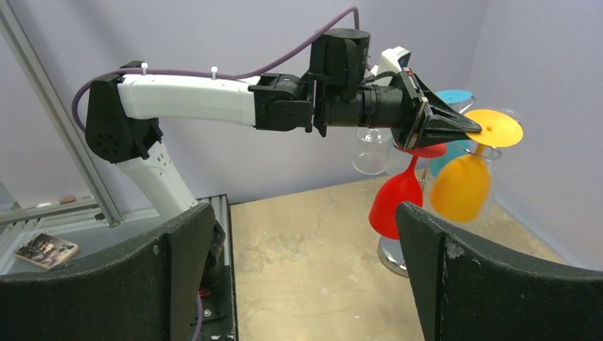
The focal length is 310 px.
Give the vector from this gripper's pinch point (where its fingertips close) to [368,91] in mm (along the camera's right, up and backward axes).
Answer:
(80, 123, -245)

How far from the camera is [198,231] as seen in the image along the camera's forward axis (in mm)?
127

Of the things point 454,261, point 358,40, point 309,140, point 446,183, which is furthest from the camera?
point 309,140

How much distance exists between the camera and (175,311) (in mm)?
105

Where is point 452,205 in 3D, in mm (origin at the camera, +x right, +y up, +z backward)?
(224, -46, -474)

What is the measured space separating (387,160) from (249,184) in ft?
1.552

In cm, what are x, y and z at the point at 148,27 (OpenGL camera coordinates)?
(-33.1, 30.9, -63.7)

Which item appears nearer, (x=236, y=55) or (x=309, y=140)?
(x=236, y=55)

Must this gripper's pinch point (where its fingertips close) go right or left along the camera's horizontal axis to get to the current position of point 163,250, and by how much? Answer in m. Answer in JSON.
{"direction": "left", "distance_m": 0.043}

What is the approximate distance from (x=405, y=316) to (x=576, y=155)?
48.1 cm

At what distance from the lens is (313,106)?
0.393 metres

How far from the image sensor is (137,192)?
841 mm

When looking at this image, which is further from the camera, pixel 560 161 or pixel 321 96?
pixel 560 161

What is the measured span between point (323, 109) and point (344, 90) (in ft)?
0.117

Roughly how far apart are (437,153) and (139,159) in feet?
1.408

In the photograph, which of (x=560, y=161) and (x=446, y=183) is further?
(x=560, y=161)

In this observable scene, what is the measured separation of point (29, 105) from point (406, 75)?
31.67 inches

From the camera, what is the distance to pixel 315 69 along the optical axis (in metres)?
0.374

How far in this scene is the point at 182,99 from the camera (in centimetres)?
39.7

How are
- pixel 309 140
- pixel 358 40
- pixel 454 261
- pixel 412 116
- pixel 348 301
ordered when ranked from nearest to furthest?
pixel 454 261 → pixel 358 40 → pixel 412 116 → pixel 348 301 → pixel 309 140

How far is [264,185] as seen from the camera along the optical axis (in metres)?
0.928

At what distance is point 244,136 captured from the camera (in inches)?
32.50

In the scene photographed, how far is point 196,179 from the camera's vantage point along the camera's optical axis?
34.08 inches

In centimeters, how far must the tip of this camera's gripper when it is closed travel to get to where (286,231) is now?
65.2

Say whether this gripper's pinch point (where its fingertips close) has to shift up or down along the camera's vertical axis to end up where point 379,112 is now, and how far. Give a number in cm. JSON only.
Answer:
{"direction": "up", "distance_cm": 9.6}

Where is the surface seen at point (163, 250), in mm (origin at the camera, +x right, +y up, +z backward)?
(-45, -23, -96)

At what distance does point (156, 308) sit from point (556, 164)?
32.72 inches
